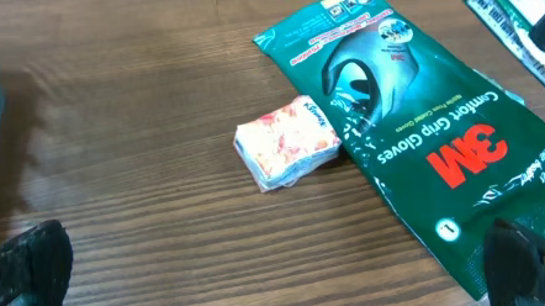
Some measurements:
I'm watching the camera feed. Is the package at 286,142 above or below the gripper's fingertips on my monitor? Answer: above
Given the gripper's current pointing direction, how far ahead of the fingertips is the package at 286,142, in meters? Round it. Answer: 0.19 meters
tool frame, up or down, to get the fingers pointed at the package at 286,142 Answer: down
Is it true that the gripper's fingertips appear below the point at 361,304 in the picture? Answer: no
